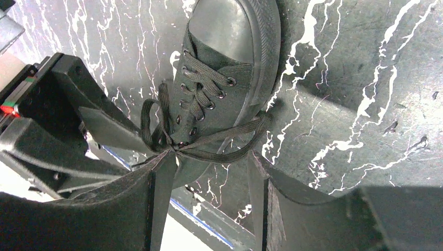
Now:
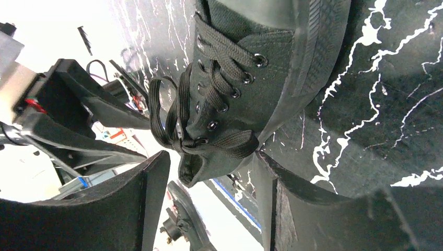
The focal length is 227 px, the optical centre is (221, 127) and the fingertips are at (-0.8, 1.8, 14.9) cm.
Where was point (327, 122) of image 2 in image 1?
[270, 124]
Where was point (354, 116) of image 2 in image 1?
[286, 117]
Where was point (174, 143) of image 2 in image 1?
[165, 147]
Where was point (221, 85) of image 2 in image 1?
[203, 100]
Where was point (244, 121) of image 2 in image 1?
[215, 126]
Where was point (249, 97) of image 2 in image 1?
[221, 108]
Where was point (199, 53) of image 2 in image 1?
[184, 78]
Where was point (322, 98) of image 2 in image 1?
[266, 108]
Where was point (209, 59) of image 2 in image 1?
[193, 82]
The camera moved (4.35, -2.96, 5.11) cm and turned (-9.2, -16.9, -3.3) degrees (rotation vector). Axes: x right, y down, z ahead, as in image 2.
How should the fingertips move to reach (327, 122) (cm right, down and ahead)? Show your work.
Same point in image 1: (270, 124)
Lens distortion: small
Corrected for the turn = (270, 124) rotated by (9.2, 16.9, 3.3) degrees = (350, 90)
Disparity in y = 90 - 122 = -32 px
Pixels from centre = 90 - 127 = -37 px
Depth = (focal length * move down - pixels from centre * move ahead) / disparity = (227 * (-2.96) - (-37) * 5.11) / (-32) = (-671.92 - (-189.07)) / (-32) = -482.85 / (-32) = 15.1 cm
Right of the camera = (x - centre x) * depth / focal length = (327 - 221) * 15.1 / 227 = 7.1 cm
Down from the camera = (y - centre y) * depth / focal length = (122 - 127) * 15.1 / 227 = -0.3 cm
Offset = (right, down, depth) - fingertips = (7.1, -0.3, 15.1) - (-0.8, 1.8, 14.9) = (7.9, -2.1, 0.2) cm
Would closing now pinch that exact spot? no
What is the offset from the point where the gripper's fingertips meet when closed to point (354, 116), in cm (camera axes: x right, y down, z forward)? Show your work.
Same point in image 1: (286, 117)
Lens distortion: small
Corrected for the turn = (286, 117) rotated by (9.2, 16.9, 3.3) degrees = (372, 82)
Disparity in y = 82 - 116 = -34 px
Pixels from centre = 82 - 127 = -45 px
Depth = (focal length * move down - pixels from centre * move ahead) / disparity = (227 * (-2.96) - (-45) * 5.11) / (-34) = (-671.92 - (-229.95)) / (-34) = -441.97 / (-34) = 13.0 cm
Right of the camera = (x - centre x) * depth / focal length = (354 - 221) * 13.0 / 227 = 7.6 cm
Down from the camera = (y - centre y) * depth / focal length = (116 - 127) * 13.0 / 227 = -0.6 cm
Offset = (right, down, depth) - fingertips = (7.6, -0.6, 13.0) - (-0.8, 1.8, 14.9) = (8.4, -2.4, -1.9) cm
Would closing now pinch that exact spot? no
